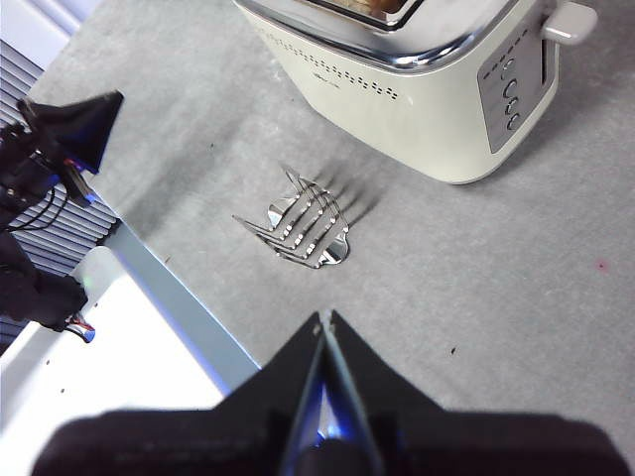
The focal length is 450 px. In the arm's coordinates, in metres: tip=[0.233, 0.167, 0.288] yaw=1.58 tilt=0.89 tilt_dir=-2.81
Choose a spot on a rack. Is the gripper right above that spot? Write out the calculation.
Rack: at (301, 229)
Where the gripper would land: (448, 419)
Offset right in the image ≈ -0.134 m
Offset up in the image ≈ 0.191 m
Image right, in the arm's axes = (cos(yaw), sin(yaw)) = (cos(1.58), sin(1.58)) = (-0.009, 1.000)
Image up, in the arm's axes = (-sin(yaw), cos(yaw)) = (-1.000, -0.009)
Move = offset right × image right + offset up × image up = -0.134 × (-0.009, 1.000) + 0.191 × (-1.000, -0.009) = (-0.190, -0.136) m
Goal = tip + move = (0.233, 0.167) + (-0.190, -0.136) = (0.043, 0.031) m
Length of the move = √((-0.190)² + (-0.136)²) = 0.234 m
Lined up (within 0.02 m)? 0.234 ≥ 0.02, so no
